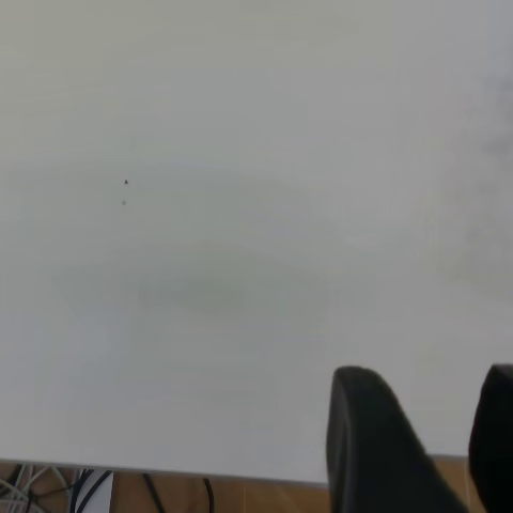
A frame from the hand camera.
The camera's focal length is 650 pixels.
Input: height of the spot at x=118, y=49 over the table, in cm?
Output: It's 0.0 centimeters up.
